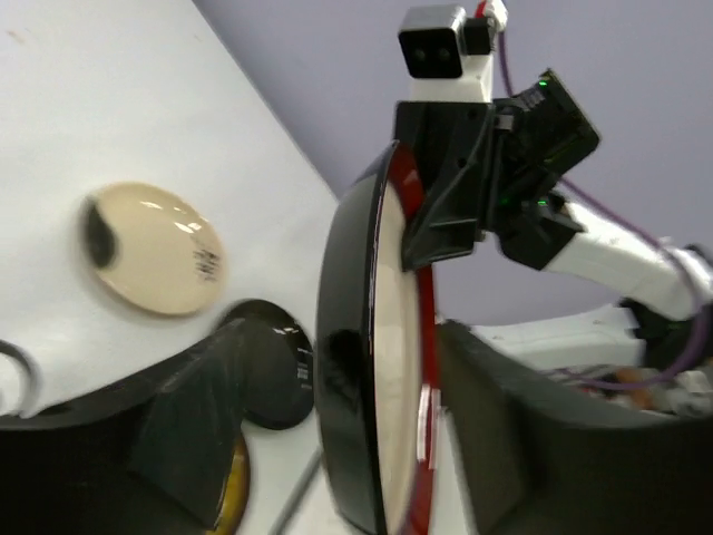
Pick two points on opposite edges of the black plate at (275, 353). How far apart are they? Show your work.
Real size ≈ 14.7 cm
Edge pixels: (255, 300), (291, 427)
Apparent size = sqrt((291 - 255)^2 + (427 - 300)^2) = 132 px
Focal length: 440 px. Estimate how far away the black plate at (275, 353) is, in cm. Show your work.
Depth = focal length * real size / apparent size = 440 * 14.7 / 132 = 49.0 cm
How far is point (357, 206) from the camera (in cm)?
15.8
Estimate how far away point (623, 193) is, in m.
0.693
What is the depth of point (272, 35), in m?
0.781
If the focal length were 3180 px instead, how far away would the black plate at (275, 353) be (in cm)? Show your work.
Depth = focal length * real size / apparent size = 3180 * 14.7 / 132 = 354.1 cm
